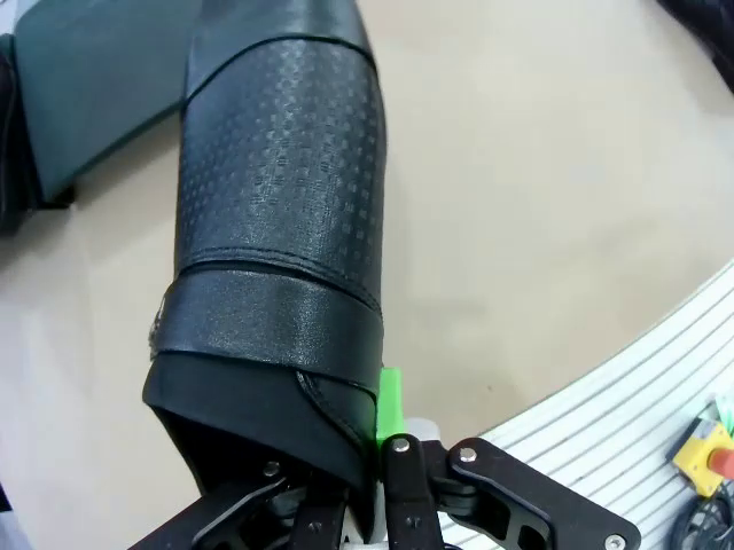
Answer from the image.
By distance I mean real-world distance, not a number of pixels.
Next, the distance between point (518,70) and point (540,437). -> Estimated: 406 mm.
What is the Euclidean distance between point (241,39) and point (124,402)? -> It's about 352 mm.
From the camera, how far is point (518,70)? -> About 358 mm from the camera.
is the camera less than 90 mm away from point (241,39) -> no
Of the two, point (540,437) and point (319,22), which one is farther back? -> Point (540,437), I'd say.
Of point (166,89) and point (593,380), which one is farther from the camera? -> Point (593,380) is the farther one.
Quick sanity check: point (124,402) more than 140 mm out from the camera? -> yes
